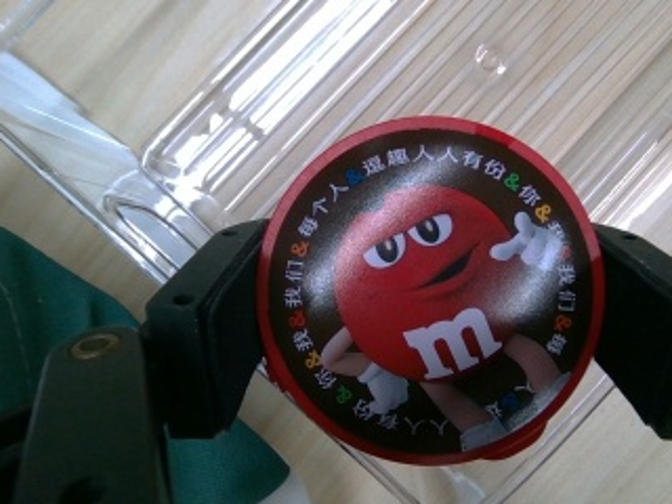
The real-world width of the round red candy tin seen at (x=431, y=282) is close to 56 millimeters.
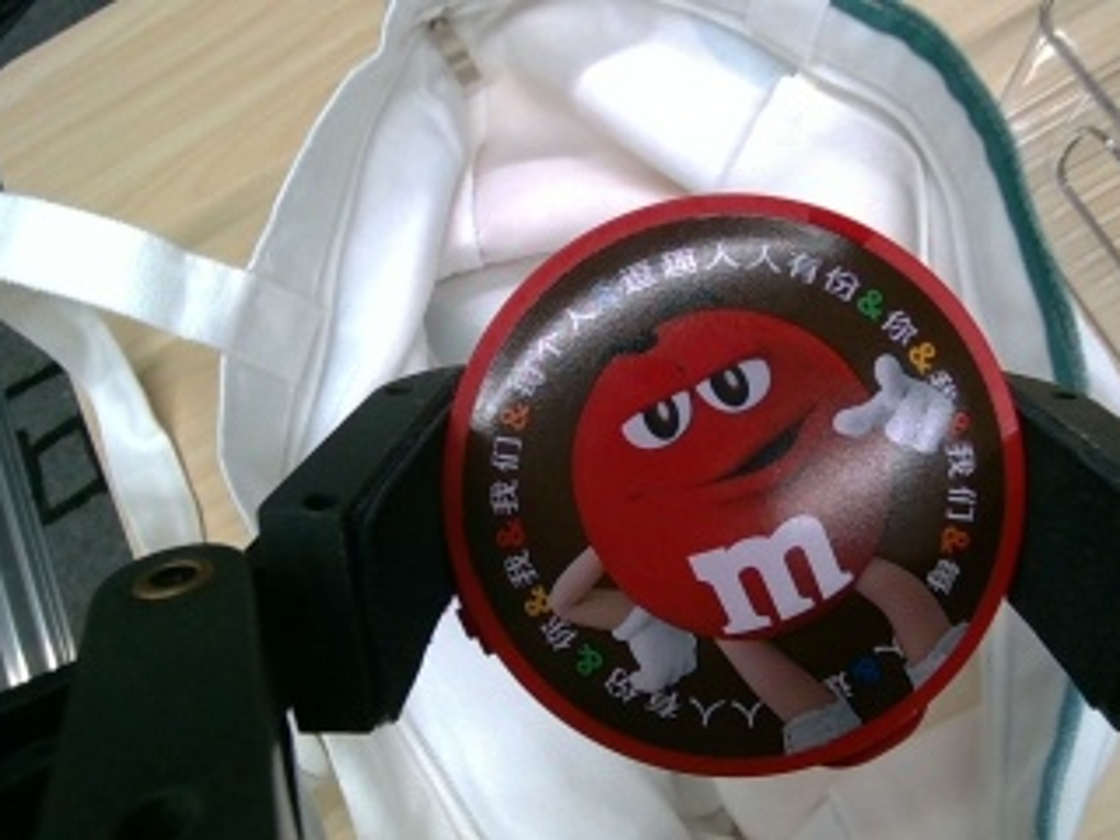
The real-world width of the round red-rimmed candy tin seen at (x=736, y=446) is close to 57 millimeters.
